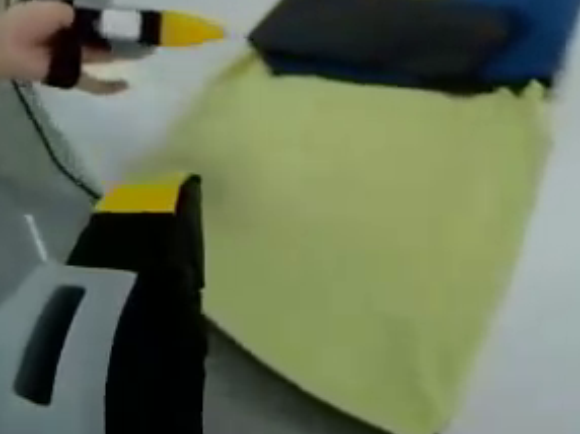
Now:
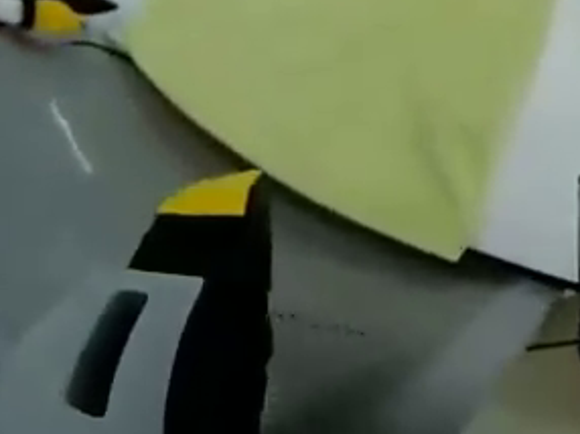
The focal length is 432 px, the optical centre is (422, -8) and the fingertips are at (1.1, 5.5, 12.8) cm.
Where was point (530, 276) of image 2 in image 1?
out of view
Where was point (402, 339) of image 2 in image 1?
out of view
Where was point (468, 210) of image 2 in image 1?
[438, 407]
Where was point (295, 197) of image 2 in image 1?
[277, 377]
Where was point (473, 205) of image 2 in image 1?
[443, 403]
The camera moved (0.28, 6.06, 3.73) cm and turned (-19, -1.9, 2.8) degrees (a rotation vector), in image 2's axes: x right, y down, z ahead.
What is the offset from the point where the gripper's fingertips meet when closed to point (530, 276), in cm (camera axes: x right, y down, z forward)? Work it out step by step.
Match in image 1: out of view, so can't triangulate
Depth by eye ≈ 13.5 cm
Right of the camera ≈ 4.1 cm
Down from the camera ≈ 10.8 cm
Offset = (right, down, depth) - fingertips = (4.1, 10.8, 13.5) - (1.1, 5.5, 12.8) = (3.0, 5.3, 0.7) cm
Would the fingertips close on that exact spot? no
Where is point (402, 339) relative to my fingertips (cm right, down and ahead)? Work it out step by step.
Match in image 1: out of view, so can't triangulate
Depth by eye ≈ 13.4 cm
Right of the camera ≈ -0.8 cm
Down from the camera ≈ 14.2 cm
Offset = (right, down, depth) - fingertips = (-0.8, 14.2, 13.4) - (1.1, 5.5, 12.8) = (-1.9, 8.7, 0.6) cm
Would the fingertips close on that exact spot? no
